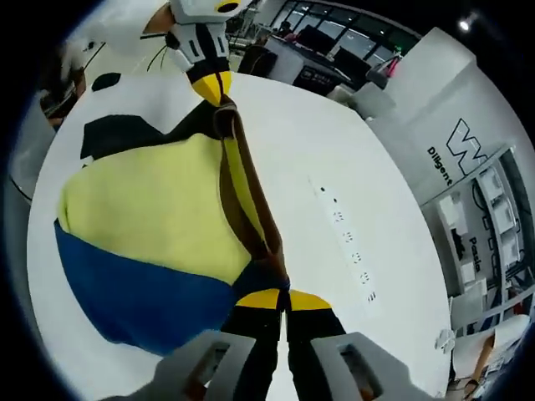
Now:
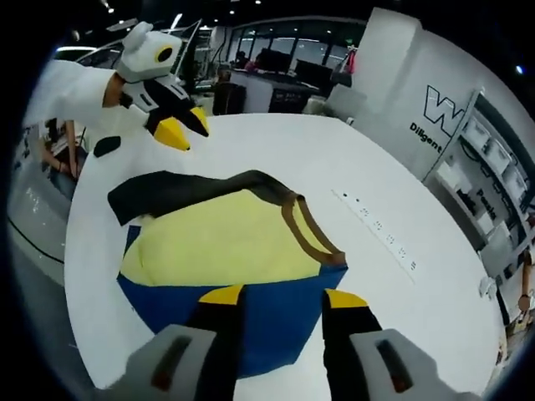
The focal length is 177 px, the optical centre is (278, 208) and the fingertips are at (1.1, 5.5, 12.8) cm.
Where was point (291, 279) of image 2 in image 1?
[204, 274]
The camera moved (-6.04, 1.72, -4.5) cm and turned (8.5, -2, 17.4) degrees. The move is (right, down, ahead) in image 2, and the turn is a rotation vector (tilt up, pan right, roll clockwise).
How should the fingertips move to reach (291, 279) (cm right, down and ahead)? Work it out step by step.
Match in image 1: (204, 274)
Lens distortion: too large to triangulate
Depth ≈ 20.7 cm
Right of the camera ≈ 1.7 cm
Down from the camera ≈ 8.8 cm
From the fingertips = (right, down, depth) - fingertips = (1.7, 8.8, 20.7) - (1.1, 5.5, 12.8) = (0.6, 3.3, 7.9) cm
Between the fingers? no
